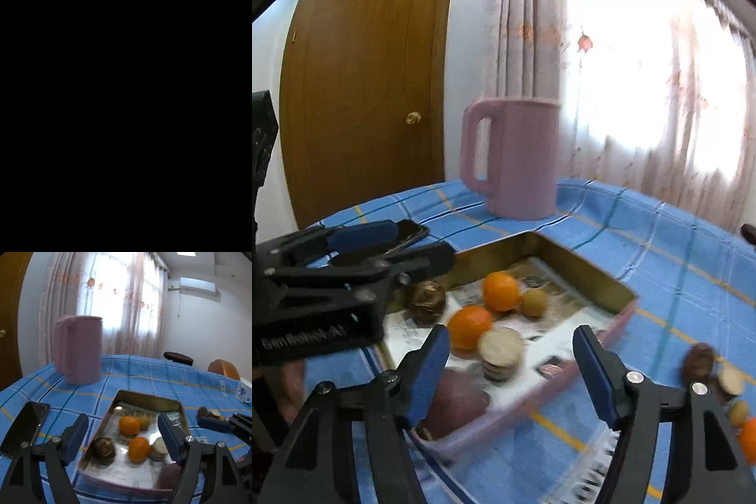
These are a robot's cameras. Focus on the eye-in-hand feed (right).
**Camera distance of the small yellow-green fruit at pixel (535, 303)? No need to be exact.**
The estimated depth of the small yellow-green fruit at pixel (535, 303) from the camera is 0.21m.

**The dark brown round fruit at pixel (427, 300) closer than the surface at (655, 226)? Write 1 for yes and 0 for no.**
1

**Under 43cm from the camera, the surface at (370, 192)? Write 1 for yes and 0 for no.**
0

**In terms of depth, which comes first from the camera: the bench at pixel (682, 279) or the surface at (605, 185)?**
From the camera's viewpoint, the closer of the bench at pixel (682, 279) and the surface at (605, 185) is the bench at pixel (682, 279).

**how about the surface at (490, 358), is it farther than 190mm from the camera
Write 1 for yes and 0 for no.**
0

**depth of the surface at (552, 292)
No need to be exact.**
From where the picture was taken, the surface at (552, 292) is about 0.25m away.

